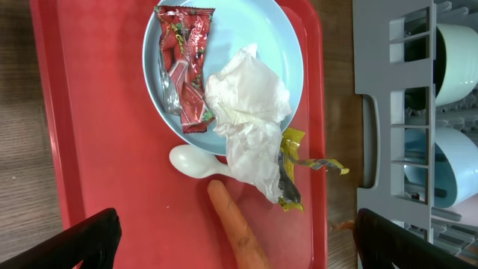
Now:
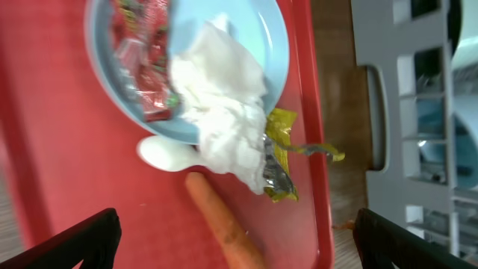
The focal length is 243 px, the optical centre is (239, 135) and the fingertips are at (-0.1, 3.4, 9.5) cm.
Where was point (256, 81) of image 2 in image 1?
[284, 103]
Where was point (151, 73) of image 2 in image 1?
[190, 90]
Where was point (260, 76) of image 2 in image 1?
[288, 99]
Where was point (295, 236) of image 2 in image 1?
[294, 243]
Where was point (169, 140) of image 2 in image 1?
[198, 149]
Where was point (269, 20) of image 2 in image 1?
[289, 51]
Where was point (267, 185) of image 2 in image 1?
[280, 195]
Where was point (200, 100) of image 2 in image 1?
[230, 117]
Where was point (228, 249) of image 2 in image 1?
[241, 251]
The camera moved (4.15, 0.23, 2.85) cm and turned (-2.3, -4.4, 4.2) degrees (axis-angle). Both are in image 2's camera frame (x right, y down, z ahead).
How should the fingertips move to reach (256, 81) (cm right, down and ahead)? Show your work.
Match in image 1: (284, 103)
Lens distortion: small
Without the rotation = (284, 103) rotated by (2.3, 4.4, -4.2) degrees = (301, 88)
Disparity in x = 301 − 256 = 45 px
Pixels from centre = 301 − 239 = 62 px
Depth = (focal length × move right − pixels from centre × move ahead) / disparity = (243 × 4.15 − 62 × 2.85) / 45 = (1008.45 − 176.7) / 45 = 831.75 / 45 = 18.5 cm
Right of the camera = (x − centre x) × depth / focal length = (256 − 239) × 18.5 / 243 = 1.3 cm
Down from the camera = (y − centre y) × depth / focal length = (81 − 135) × 18.5 / 243 = -4.1 cm
Offset = (right, down, depth) − fingertips = (1.3, -4.1, 18.5) − (-0.1, 3.4, 9.5) = (1.4, -7.5, 9.0) cm
Between the fingers? no
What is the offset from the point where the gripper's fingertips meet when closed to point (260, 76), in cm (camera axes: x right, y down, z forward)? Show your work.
Match in image 1: (288, 99)
Lens distortion: small
Without the rotation = (288, 99) rotated by (2.3, 4.4, -4.2) degrees = (305, 84)
Disparity in x = 305 − 260 = 45 px
Pixels from centre = 305 − 239 = 66 px
Depth = (focal length × move right − pixels from centre × move ahead) / disparity = (243 × 4.15 − 66 × 2.85) / 45 = (1008.45 − 188.1) / 45 = 820.35 / 45 = 18.2 cm
Right of the camera = (x − centre x) × depth / focal length = (260 − 239) × 18.2 / 243 = 1.6 cm
Down from the camera = (y − centre y) × depth / focal length = (76 − 135) × 18.2 / 243 = -4.4 cm
Offset = (right, down, depth) − fingertips = (1.6, -4.4, 18.2) − (-0.1, 3.4, 9.5) = (1.7, -7.8, 8.7) cm
Between the fingers? no
